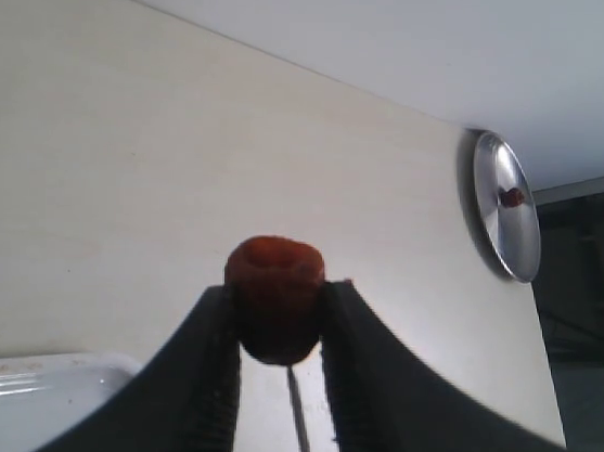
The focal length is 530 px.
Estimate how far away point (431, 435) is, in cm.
6.3
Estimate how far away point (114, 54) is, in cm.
32.5
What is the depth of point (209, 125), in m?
0.372
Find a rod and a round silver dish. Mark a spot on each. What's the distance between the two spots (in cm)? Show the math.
Rod: at (297, 412), depth ≈ 36.5 cm
Round silver dish: at (506, 222), depth ≈ 75.5 cm
Difference in the image plane ≈ 32.9 cm
Depth difference = 75.5 - 36.5 = 39.0 cm
Total distance = √(difference in the image plane² + depth difference²) = √(32.9² + 39.0²) = 51.0 cm
